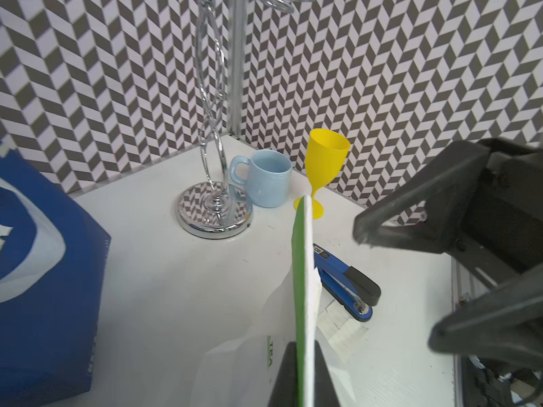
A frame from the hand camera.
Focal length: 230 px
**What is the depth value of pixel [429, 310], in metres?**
0.396

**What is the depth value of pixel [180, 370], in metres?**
0.281

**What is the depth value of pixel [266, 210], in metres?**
0.525

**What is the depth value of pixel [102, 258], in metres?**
0.344

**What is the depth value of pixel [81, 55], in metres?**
0.406

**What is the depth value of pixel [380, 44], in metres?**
0.478

